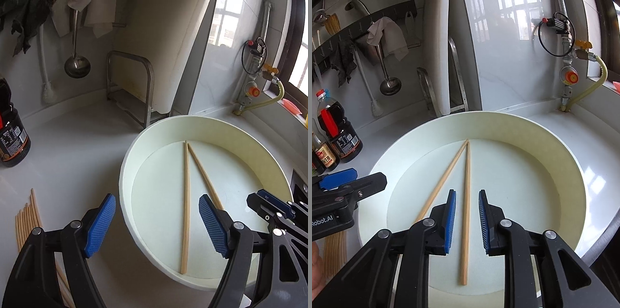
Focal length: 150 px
* **the spot at pixel 219,51 depth:** 243 mm
* **farthest of the ladle at 76,64 and the round white tray at 124,165:** the ladle
* **direct distance the ladle at 76,64–the spot at pixel 125,250:** 390 mm
* **depth of the spot at pixel 81,210:** 197 mm
* **camera-nearest of the spot at pixel 125,250 and the spot at pixel 111,128:** the spot at pixel 125,250
* **nearer of the spot at pixel 181,212 and the spot at pixel 79,180:** the spot at pixel 181,212
